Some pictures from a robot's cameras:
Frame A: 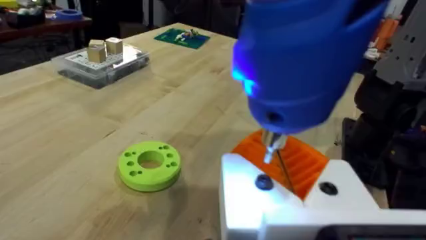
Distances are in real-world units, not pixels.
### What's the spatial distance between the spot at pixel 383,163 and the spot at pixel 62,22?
Around 1409 millimetres.

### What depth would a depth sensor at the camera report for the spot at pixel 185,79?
Roughly 621 millimetres from the viewpoint.

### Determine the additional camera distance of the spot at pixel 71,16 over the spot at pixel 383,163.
It's 815 millimetres deeper.

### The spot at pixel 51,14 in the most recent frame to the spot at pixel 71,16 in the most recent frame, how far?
roughly 101 millimetres

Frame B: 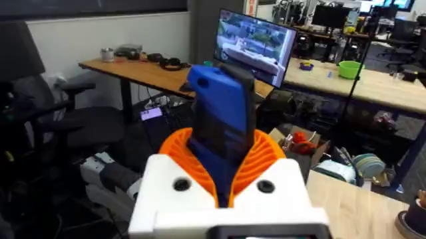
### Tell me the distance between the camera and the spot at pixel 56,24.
I'd say 2007 millimetres.

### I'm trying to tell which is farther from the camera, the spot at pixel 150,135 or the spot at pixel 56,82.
The spot at pixel 56,82 is the farther one.

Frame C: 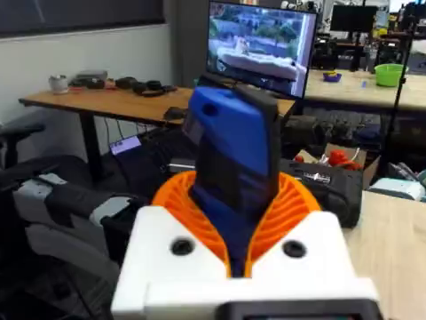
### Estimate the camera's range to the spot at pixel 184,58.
Roughly 3516 millimetres from the viewpoint.

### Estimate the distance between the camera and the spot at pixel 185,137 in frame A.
436 millimetres, roughly.

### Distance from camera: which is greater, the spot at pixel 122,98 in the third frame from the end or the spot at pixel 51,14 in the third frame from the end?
The spot at pixel 51,14 in the third frame from the end, it's more distant.

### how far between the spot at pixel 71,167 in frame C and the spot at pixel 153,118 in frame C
Roughly 596 millimetres in a straight line.

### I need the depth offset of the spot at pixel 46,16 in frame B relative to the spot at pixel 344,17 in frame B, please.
My estimate is -2565 millimetres.

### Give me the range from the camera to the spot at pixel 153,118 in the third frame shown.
Close to 1676 millimetres.

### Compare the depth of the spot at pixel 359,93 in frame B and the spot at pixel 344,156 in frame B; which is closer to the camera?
It's the spot at pixel 344,156 in frame B.

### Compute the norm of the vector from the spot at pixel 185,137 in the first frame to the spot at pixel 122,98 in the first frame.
They're about 176 millimetres apart.

